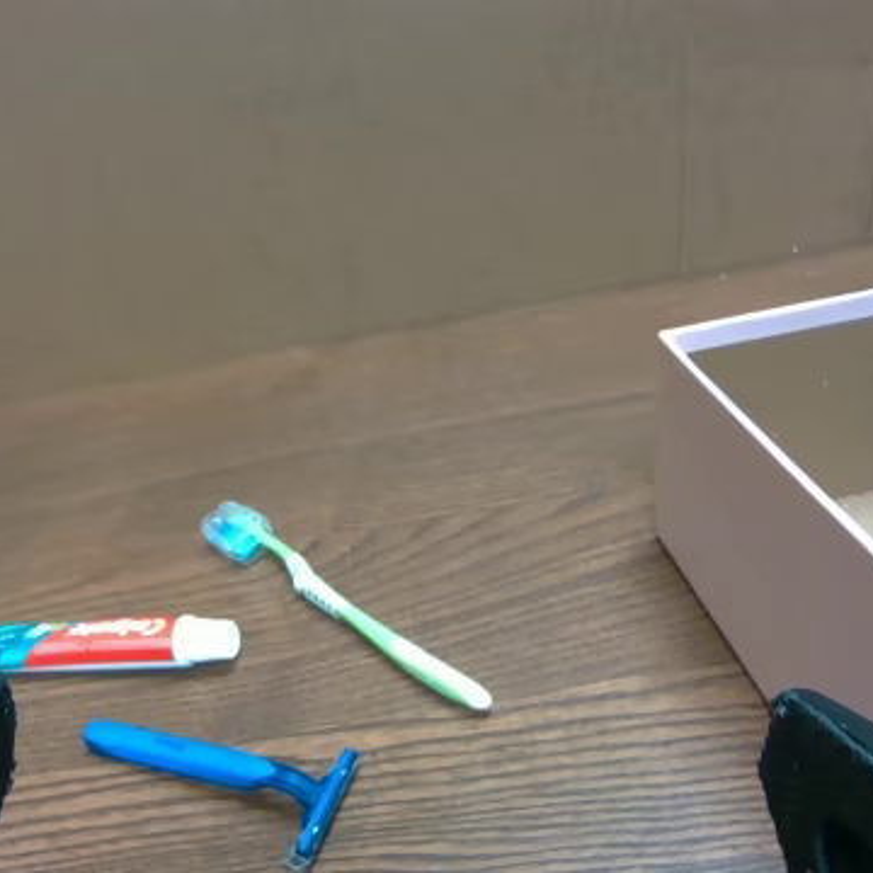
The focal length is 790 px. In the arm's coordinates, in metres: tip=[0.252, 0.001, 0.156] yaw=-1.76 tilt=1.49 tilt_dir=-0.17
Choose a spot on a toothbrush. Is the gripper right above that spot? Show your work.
Toothbrush: at (241, 534)
Where the gripper would land: below the picture
Gap right in the picture ≈ -0.101 m
Gap up in the picture ≈ 0.257 m
Picture right, in the arm's axes = (cos(yaw), sin(yaw)) = (cos(-1.76), sin(-1.76)) = (-0.188, -0.982)
Picture up, in the arm's axes = (-sin(yaw), cos(yaw)) = (0.982, -0.188)
Move = gap right × picture right + gap up × picture up = -0.101 × (-0.188, -0.982) + 0.257 × (0.982, -0.188) = (0.271, 0.051) m
Target = tip + move = (0.252, 0.001) + (0.271, 0.051) = (0.523, 0.052) m
Length of the move = √(0.271² + 0.051²) = 0.276 m
Lined up (within 0.02 m)? 0.276 ≥ 0.02, so no
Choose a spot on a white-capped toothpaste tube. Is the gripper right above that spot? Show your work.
White-capped toothpaste tube: at (175, 641)
Where the gripper would land: below the picture
Gap right in the picture ≈ -0.116 m
Gap up in the picture ≈ 0.179 m
Picture right, in the arm's axes = (cos(yaw), sin(yaw)) = (cos(-1.76), sin(-1.76)) = (-0.188, -0.982)
Picture up, in the arm's axes = (-sin(yaw), cos(yaw)) = (0.982, -0.188)
Move = gap right × picture right + gap up × picture up = -0.116 × (-0.188, -0.982) + 0.179 × (0.982, -0.188) = (0.198, 0.080) m
Target = tip + move = (0.252, 0.001) + (0.198, 0.080) = (0.450, 0.081) m
Length of the move = √(0.198² + 0.080²) = 0.214 m
Lined up (within 0.02 m)? 0.214 ≥ 0.02, so no
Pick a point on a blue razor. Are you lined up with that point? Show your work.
Blue razor: at (207, 762)
Where the gripper would land: below the picture
Gap right in the picture ≈ -0.090 m
Gap up in the picture ≈ 0.117 m
Picture right, in the arm's axes = (cos(yaw), sin(yaw)) = (cos(-1.76), sin(-1.76)) = (-0.188, -0.982)
Picture up, in the arm's axes = (-sin(yaw), cos(yaw)) = (0.982, -0.188)
Move = gap right × picture right + gap up × picture up = -0.090 × (-0.188, -0.982) + 0.117 × (0.982, -0.188) = (0.132, 0.066) m
Target = tip + move = (0.252, 0.001) + (0.132, 0.066) = (0.384, 0.067) m
Length of the move = √(0.132² + 0.066²) = 0.148 m
Lined up (within 0.02 m)? 0.148 ≥ 0.02, so no
